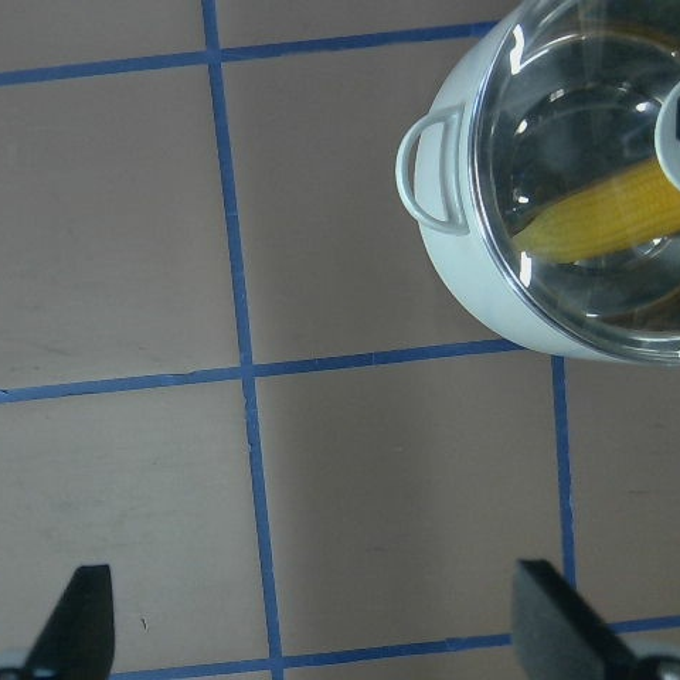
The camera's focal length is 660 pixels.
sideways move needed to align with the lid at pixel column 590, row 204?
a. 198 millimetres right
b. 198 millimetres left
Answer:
a.
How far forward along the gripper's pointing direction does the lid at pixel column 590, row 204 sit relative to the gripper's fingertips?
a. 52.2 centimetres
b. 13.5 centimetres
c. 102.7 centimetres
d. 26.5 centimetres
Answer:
d.
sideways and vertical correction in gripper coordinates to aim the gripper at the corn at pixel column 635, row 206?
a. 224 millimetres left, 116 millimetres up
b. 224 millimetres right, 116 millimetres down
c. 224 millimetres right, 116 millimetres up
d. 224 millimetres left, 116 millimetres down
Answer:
c.
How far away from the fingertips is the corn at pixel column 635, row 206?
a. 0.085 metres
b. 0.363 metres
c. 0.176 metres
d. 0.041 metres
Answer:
b.
